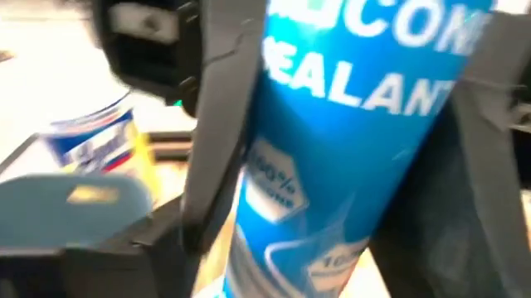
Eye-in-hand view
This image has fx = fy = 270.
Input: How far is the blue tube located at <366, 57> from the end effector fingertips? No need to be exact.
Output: around 7 centimetres
